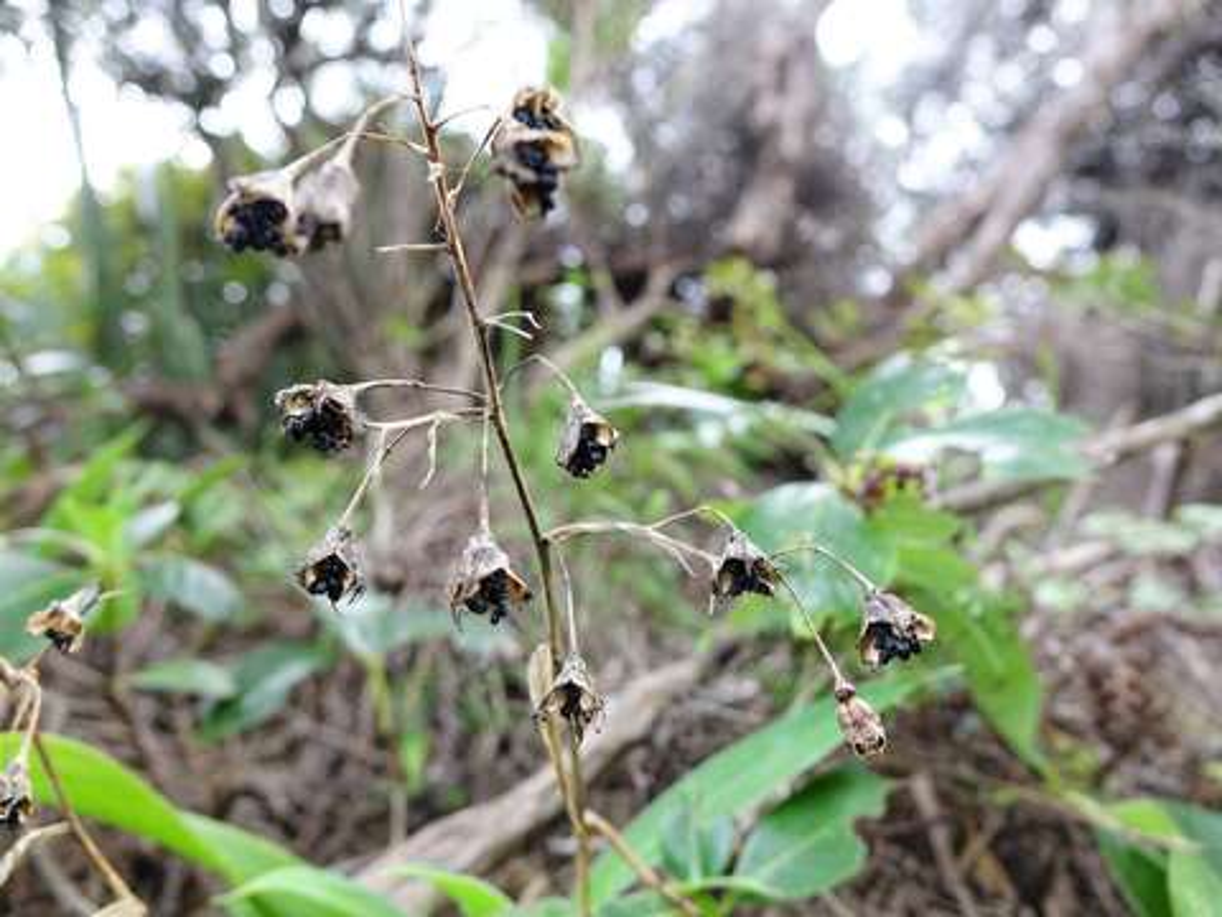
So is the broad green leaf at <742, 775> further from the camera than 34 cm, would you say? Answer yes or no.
no
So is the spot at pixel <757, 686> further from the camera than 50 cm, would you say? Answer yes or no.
no
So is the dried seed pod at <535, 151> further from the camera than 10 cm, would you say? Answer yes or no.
yes
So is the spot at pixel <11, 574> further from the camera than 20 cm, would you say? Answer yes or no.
yes
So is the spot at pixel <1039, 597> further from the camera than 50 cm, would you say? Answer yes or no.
no
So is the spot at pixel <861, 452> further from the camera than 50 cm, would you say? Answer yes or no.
no
